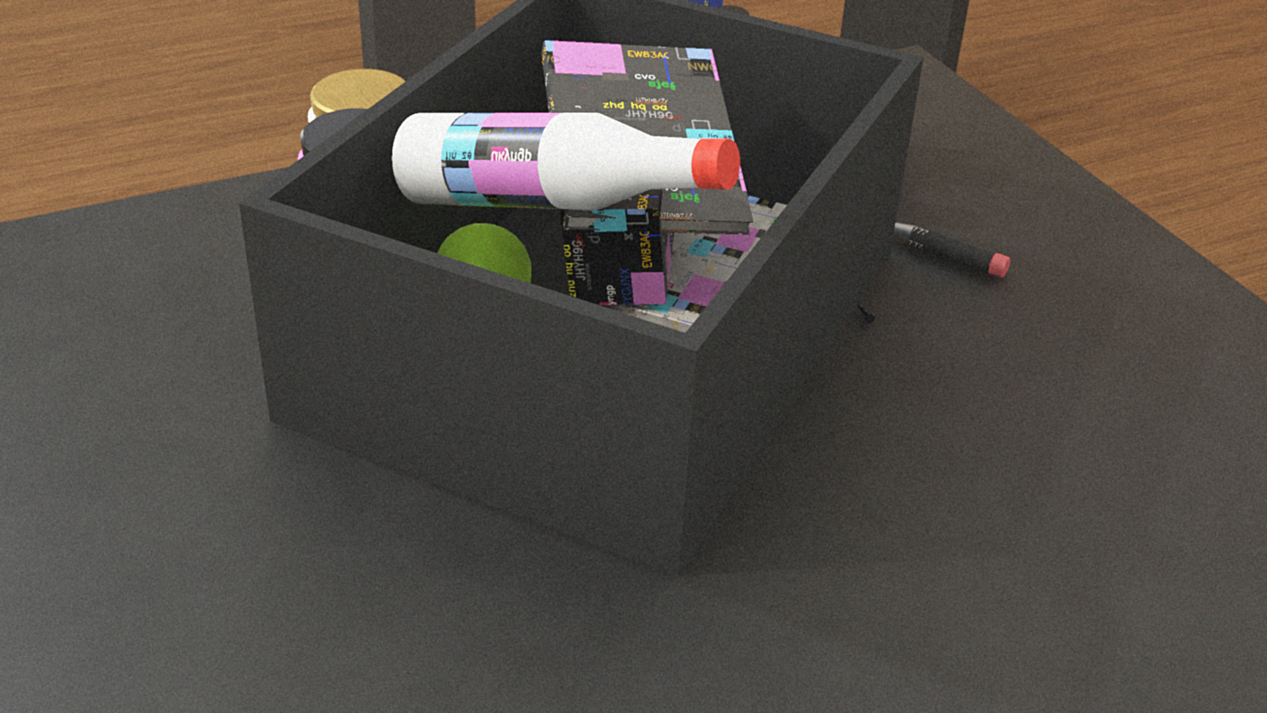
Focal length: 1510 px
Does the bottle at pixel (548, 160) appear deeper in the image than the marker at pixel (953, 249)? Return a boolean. False
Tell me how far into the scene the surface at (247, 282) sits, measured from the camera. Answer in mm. 1129
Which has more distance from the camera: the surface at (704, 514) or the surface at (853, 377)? surface at (853, 377)
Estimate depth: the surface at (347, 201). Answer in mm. 988
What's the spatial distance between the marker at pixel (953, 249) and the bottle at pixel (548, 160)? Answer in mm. 398
